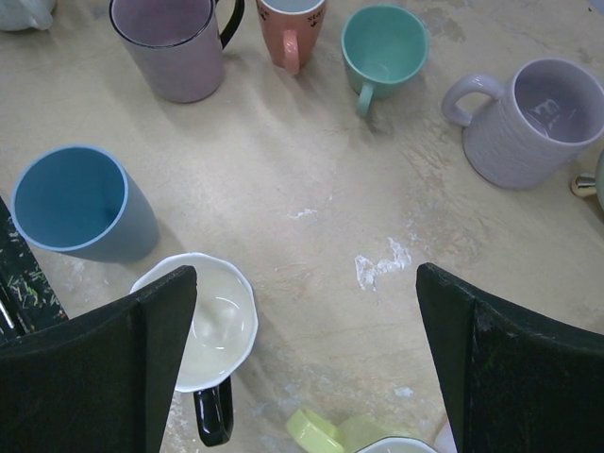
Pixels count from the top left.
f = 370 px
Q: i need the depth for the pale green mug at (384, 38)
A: 39.2 cm
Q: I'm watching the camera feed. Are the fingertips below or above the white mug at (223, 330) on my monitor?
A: Above
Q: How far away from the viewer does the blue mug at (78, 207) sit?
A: 30.4 cm
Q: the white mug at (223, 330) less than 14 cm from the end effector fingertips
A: No
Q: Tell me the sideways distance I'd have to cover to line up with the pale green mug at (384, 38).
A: 8.3 cm right
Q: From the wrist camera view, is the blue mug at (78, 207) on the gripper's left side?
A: Yes
